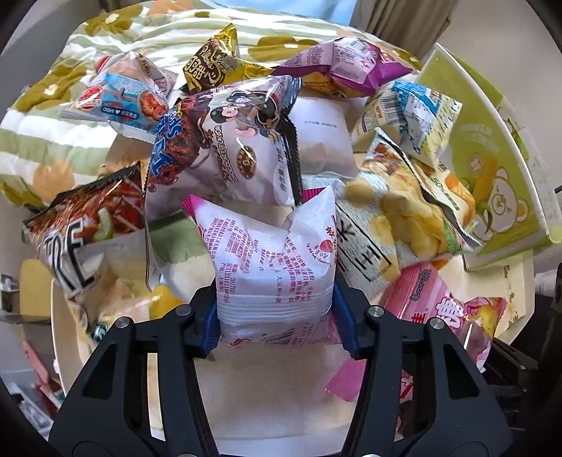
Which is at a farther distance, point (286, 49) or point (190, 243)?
point (286, 49)

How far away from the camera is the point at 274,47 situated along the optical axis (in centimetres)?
57.7

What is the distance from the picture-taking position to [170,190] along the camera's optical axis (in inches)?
5.22

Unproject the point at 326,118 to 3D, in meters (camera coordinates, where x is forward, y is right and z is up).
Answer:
(0.182, 0.043, 0.089)

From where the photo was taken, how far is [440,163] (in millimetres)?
162

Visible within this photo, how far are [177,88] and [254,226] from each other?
24.2 cm

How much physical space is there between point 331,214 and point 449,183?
134 mm

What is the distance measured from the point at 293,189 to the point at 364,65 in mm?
172

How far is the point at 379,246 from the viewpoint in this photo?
0.348 feet

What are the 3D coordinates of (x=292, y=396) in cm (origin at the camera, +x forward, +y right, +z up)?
(12.2, 0.9, -13.7)

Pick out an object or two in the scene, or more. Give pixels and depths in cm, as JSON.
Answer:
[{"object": "yellow potato-chip bag", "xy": [404, 214], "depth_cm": 10.0}, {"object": "white-and-brown chocolate snack bag", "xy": [228, 148], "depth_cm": 10.6}]

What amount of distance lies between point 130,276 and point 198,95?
119 mm

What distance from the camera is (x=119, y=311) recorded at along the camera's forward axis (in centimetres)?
8.2

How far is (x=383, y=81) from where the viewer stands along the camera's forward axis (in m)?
0.177

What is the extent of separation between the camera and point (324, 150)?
0.563ft

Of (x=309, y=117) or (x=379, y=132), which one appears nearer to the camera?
(x=379, y=132)

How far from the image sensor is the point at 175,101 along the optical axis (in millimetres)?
210

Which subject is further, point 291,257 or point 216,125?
point 216,125
